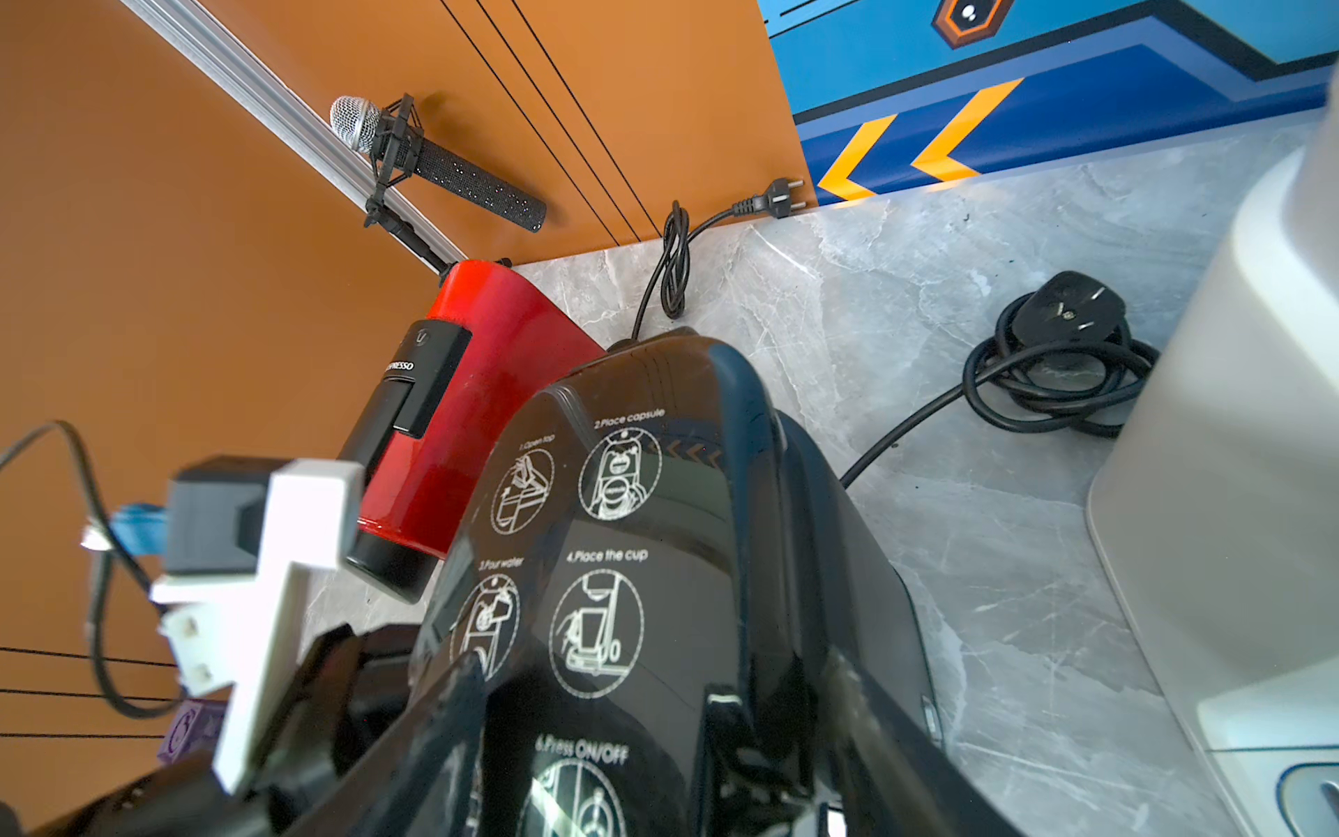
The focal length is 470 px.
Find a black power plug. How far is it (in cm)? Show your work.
Location: (1076, 309)
Endpoints: (1064, 271), (1069, 340)
Size in pixels = √((1069 - 1064)² + (340 - 271)²) = 69 px
Physical size ≈ 3.9 cm
Distance = focal length × physical size / size in pixels = 470 × 3.9 / 69 = 26.6 cm
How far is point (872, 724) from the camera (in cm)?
7.2
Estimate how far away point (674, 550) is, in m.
0.102
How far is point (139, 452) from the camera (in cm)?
54.2
